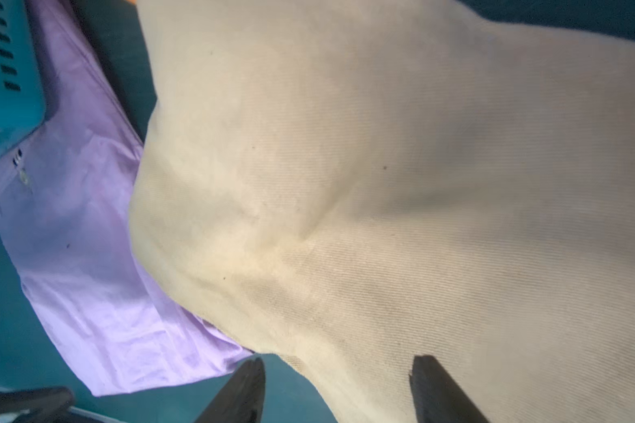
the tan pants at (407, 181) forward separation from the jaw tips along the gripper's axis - 72mm
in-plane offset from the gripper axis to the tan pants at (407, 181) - 33mm right and 47mm up
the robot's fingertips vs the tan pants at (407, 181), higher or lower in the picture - lower
